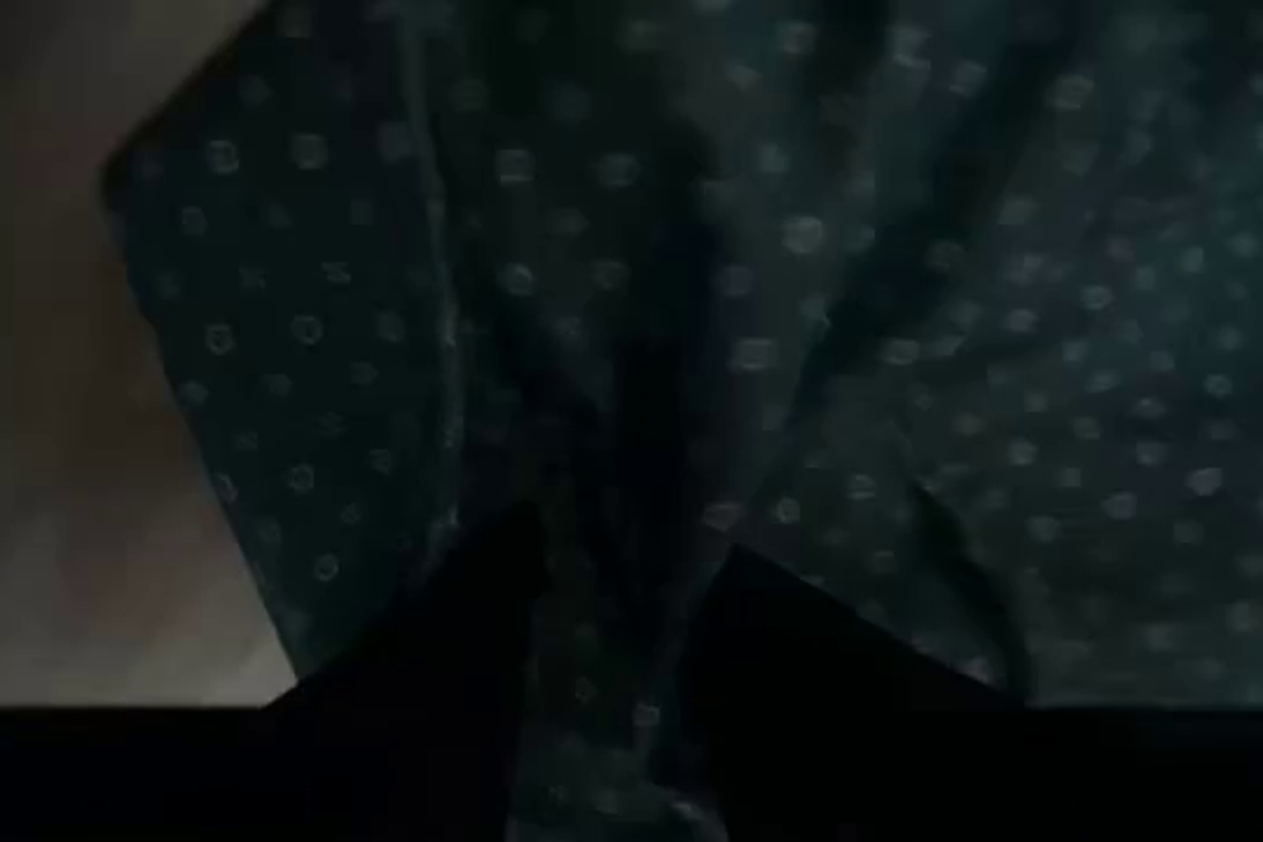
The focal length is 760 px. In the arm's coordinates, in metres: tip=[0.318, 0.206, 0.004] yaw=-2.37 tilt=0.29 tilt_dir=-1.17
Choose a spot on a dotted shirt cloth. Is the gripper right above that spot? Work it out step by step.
Dotted shirt cloth: pixel (780, 277)
Spot straight below the gripper: (614, 561)
Offset right in the image ≈ 0.021 m
Offset up in the image ≈ 0.040 m
Image right, in the arm's axes = (cos(yaw), sin(yaw)) = (cos(-2.37), sin(-2.37)) = (-0.717, -0.697)
Image up, in the arm's axes = (-sin(yaw), cos(yaw)) = (0.697, -0.717)
Move = offset right * image right + offset up * image up = 0.021 * (-0.717, -0.697) + 0.040 * (0.697, -0.717) = (0.013, -0.043) m
Goal = tip + move = (0.318, 0.206) + (0.013, -0.043) = (0.331, 0.163) m
Distance to move = sqrt(0.013^2 + (-0.043)^2) = 0.045 m
Lined up (within 0.02 m)? 0.045 >= 0.02, so no
